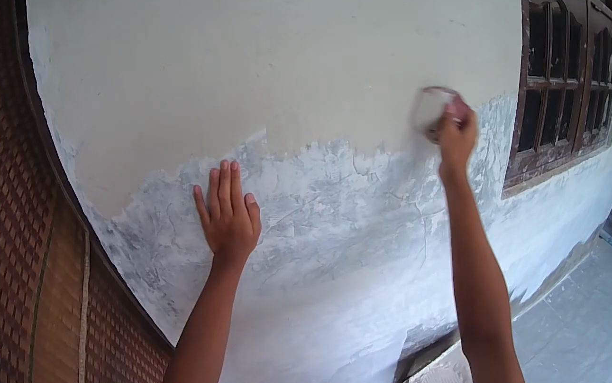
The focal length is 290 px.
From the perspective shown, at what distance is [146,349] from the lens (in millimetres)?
565

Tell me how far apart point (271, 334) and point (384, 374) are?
28.26 inches

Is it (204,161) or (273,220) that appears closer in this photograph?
(204,161)

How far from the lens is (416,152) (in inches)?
20.16

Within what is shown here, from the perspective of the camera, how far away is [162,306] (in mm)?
538

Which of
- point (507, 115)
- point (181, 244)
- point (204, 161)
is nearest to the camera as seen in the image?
point (204, 161)

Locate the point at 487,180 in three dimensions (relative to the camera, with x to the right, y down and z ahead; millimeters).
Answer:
(443, -23, 610)

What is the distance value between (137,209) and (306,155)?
291 millimetres

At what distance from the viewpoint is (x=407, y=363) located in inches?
43.00

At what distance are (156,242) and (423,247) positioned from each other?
1.900ft

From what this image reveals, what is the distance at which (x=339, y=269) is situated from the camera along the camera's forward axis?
0.609 metres

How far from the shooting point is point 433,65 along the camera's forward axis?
427mm

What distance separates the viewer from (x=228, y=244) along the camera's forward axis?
17.63 inches

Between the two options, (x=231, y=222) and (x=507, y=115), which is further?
(x=507, y=115)

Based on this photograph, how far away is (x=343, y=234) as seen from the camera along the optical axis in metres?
0.558

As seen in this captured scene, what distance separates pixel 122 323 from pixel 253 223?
0.414m

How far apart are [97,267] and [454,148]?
2.356 feet

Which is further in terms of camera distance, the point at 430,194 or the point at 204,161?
the point at 430,194

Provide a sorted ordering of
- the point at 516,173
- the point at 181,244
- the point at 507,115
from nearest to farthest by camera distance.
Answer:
the point at 181,244 < the point at 507,115 < the point at 516,173

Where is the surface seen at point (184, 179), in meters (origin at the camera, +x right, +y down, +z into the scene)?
(-0.186, -0.017, 0.418)

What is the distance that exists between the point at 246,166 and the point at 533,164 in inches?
33.60

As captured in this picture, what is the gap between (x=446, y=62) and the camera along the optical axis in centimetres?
43.1

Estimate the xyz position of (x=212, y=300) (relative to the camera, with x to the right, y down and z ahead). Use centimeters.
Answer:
(-14.2, 16.6, 40.5)
